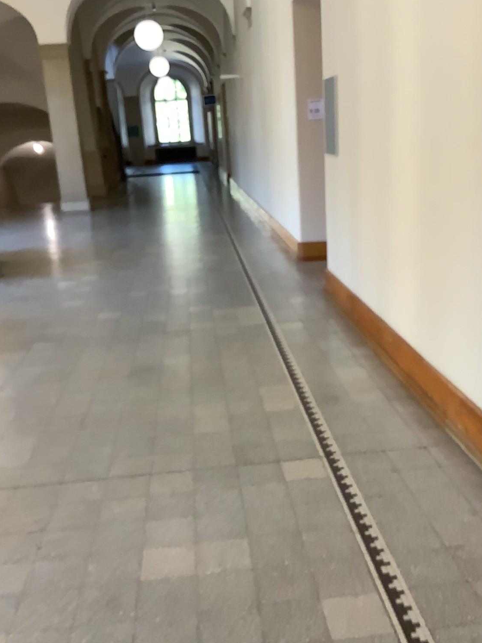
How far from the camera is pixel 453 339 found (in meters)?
3.38

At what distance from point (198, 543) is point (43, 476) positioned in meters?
0.98

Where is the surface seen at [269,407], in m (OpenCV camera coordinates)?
(0.16, 0.48, 3.84)

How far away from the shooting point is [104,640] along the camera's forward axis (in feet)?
6.97

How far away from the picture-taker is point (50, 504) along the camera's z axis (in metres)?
2.95

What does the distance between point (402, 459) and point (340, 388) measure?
97cm

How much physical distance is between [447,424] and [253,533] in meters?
1.24

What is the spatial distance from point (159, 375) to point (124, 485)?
56.1 inches

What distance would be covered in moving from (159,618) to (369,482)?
1141 millimetres

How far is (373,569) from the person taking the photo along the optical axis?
2.37 meters

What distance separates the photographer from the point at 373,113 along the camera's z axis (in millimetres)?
4478

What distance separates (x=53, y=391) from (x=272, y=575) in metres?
2.33

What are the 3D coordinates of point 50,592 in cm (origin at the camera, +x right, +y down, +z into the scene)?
(-66, 94, 237)

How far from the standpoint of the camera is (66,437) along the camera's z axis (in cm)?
361

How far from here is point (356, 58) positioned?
481 cm

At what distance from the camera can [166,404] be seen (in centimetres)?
398

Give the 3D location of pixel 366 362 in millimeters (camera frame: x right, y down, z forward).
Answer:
(817, 269, 4481)

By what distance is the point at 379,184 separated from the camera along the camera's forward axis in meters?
4.42
